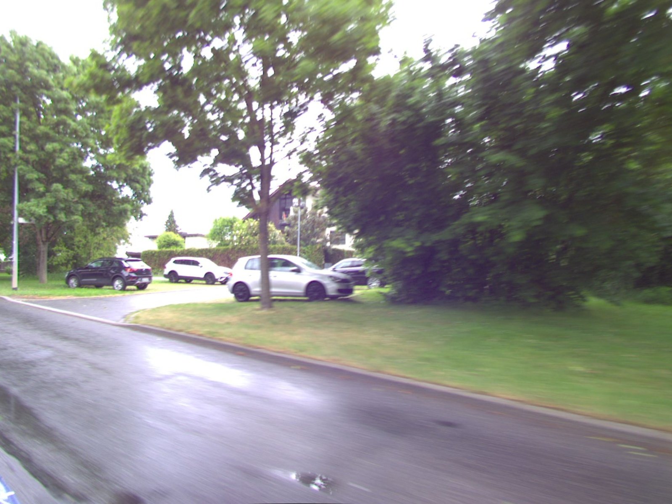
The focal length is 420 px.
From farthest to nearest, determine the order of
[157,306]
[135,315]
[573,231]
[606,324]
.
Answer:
[157,306]
[135,315]
[606,324]
[573,231]

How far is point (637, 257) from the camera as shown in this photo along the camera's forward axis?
33.7ft

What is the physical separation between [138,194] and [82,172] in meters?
3.40

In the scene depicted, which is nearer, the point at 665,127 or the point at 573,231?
the point at 573,231

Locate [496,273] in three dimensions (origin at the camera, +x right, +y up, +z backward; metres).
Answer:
(4.38, -0.56, -11.95)

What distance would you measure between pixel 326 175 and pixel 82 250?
65.0 ft

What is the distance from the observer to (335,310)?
1013 cm

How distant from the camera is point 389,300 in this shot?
40.6 feet

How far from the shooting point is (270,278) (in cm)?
1050

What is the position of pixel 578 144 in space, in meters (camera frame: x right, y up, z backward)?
(4.77, 2.06, -8.68)

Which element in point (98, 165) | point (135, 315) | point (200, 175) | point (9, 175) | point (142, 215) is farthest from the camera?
point (142, 215)

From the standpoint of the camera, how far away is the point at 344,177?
41.5 feet

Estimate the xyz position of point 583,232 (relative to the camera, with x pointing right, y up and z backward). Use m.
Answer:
(4.53, 0.35, -8.09)

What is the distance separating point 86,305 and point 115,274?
6885mm

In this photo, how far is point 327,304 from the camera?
11252mm

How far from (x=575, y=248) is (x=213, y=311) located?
8.21m

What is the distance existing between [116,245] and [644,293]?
3057 centimetres

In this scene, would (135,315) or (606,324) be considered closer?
(606,324)

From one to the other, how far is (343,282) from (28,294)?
1173 centimetres

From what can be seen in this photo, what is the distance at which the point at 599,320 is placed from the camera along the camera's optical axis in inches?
367

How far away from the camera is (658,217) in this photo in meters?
7.95

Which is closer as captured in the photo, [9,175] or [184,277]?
[9,175]

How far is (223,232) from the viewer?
42691 millimetres
